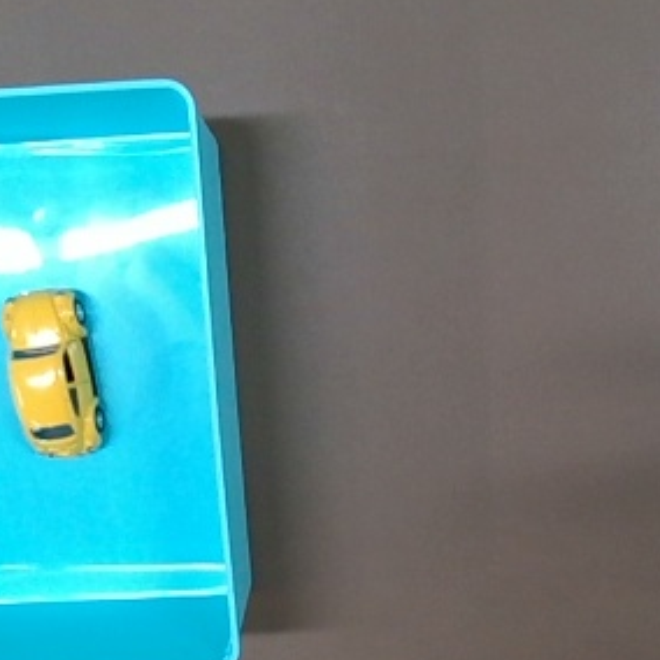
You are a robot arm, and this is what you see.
**Question:** Is a left pan the correct fix for the yellow beetle car being off-centre?
**Answer:** yes

**Question:** Cropping away the half of the image without the yellow beetle car, which half would be kept, left or right?
**Answer:** left

